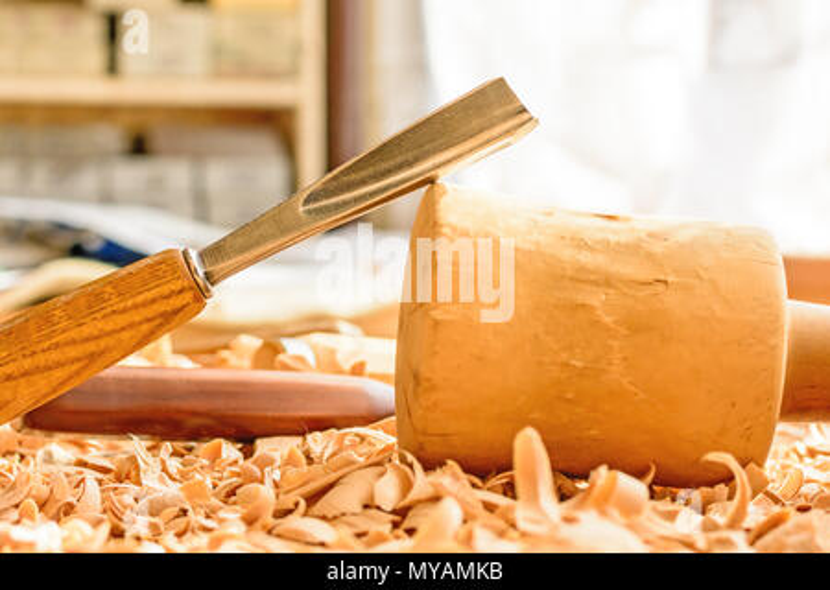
<question>Determine whether the curled wood shaving seen at 533,483 is located at a distance greater than 60 cm from the camera. True or false?</question>
<answer>false</answer>
<question>Say how much deeper the point at 128,380 sits than the point at 631,437. In cm, please. Round it. Just the number.</question>
<answer>7</answer>
<question>The point at 670,323 is how far from the camera in cm? Round it. Just the number.</question>
<answer>46</answer>
<question>Length of the straight line joining the curled wood shaving seen at 533,483 and the point at 744,439 in cm? Round it. Just the number.</question>
<answer>7</answer>
<question>What's the camera depth reading for the point at 744,439 in cm? Round it. Just the number.</question>
<answer>47</answer>
